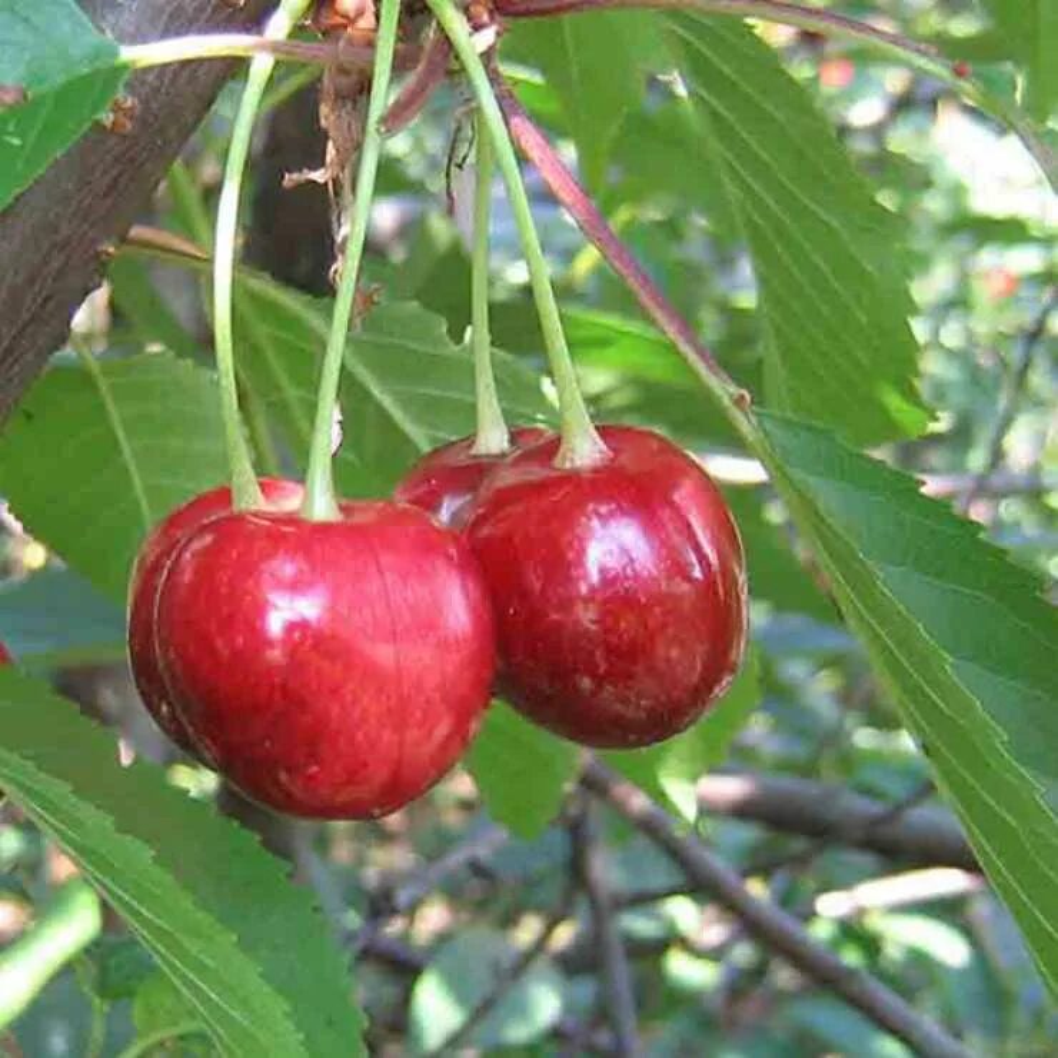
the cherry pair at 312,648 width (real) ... 0.025 meters.
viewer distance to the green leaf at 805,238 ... 0.327 meters.
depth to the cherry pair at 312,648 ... 0.231 meters.
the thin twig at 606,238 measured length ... 0.030 meters.
